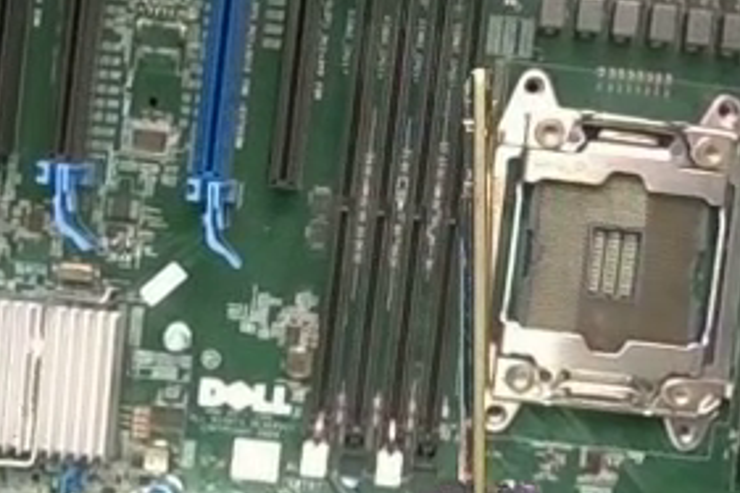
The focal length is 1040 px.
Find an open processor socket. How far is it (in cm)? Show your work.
Pixel: (620, 243)
Opposite edges: (598, 409), (628, 118)
Size in pixels = sqrt((628 - 598)^2 + (409 - 118)^2) = 293 px
Actual size: about 8.3 cm
Distance from the camera = focal length * actual size / size in pixels = 1040 * 8.3 / 293 = 29.5 cm
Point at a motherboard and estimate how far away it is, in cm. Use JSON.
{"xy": [248, 315], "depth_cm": 29.7}
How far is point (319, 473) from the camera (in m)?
0.28
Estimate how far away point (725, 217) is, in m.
0.30
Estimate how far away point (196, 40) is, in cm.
29.5
